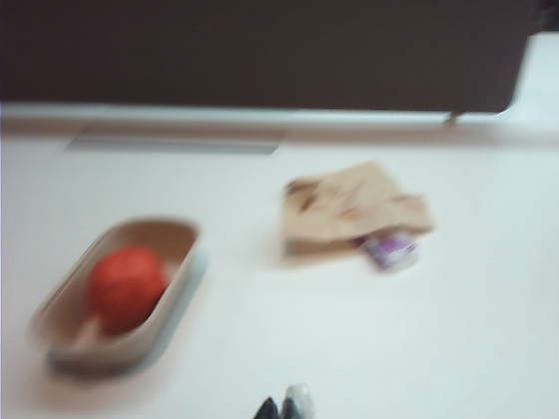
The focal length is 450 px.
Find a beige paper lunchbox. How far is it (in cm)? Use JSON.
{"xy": [67, 343], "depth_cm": 38.1}
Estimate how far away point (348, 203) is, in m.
0.591
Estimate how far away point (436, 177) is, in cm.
69.5
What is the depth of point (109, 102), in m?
0.882
